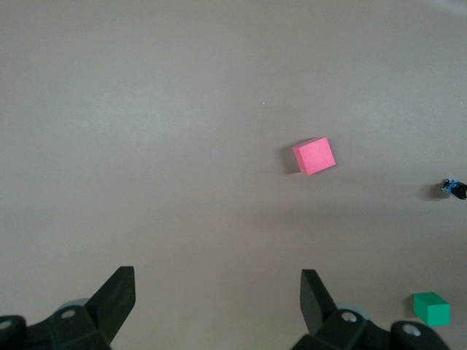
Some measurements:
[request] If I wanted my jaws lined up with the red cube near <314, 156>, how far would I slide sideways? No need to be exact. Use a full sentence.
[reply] The side offset from the fingertips to the red cube near <314, 156> works out to 0.17 m right.
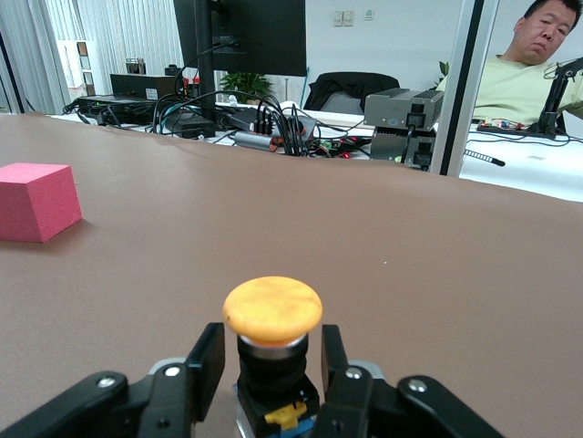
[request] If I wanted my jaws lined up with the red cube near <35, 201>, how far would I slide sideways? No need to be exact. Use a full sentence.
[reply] The side offset from the fingertips to the red cube near <35, 201> works out to 0.22 m left.
